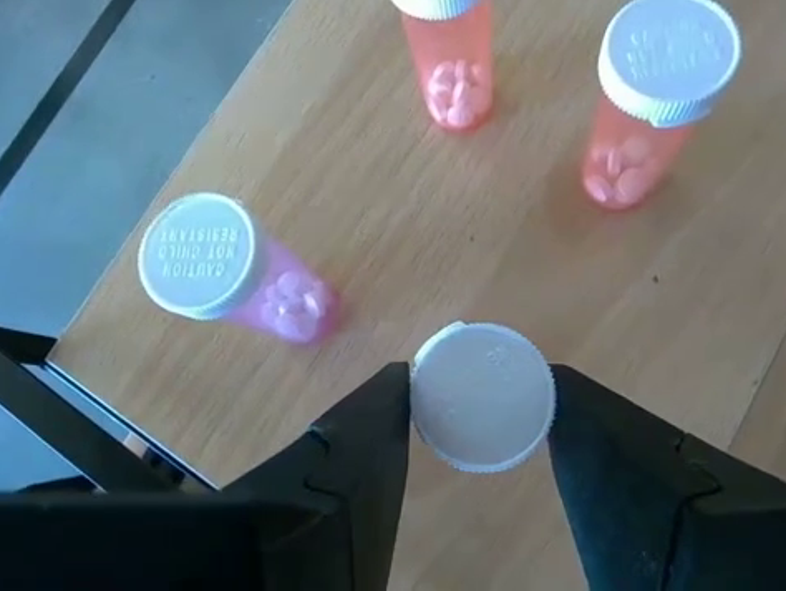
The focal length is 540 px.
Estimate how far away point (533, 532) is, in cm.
14.7
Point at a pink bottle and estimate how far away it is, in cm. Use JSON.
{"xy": [669, 60], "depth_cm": 10.6}
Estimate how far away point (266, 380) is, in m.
0.167
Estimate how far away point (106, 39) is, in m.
1.470
